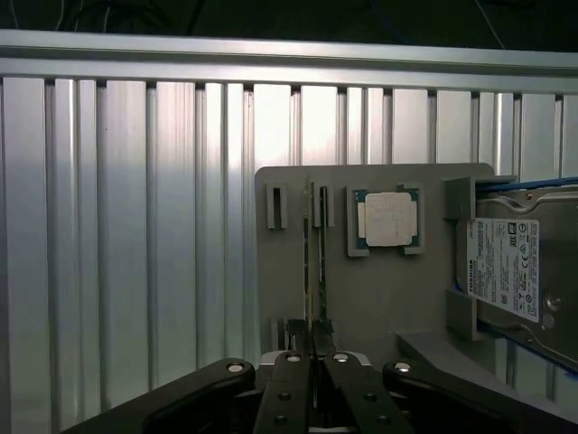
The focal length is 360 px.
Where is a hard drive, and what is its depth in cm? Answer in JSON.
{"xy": [510, 272], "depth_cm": 23.2}
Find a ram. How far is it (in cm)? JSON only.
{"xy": [323, 262], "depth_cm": 28.2}
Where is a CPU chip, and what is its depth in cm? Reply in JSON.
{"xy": [390, 220], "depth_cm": 28.5}
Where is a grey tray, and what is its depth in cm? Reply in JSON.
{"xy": [379, 308], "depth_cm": 30.0}
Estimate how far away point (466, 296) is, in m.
0.277
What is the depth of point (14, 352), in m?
0.285
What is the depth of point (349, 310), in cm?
29.7
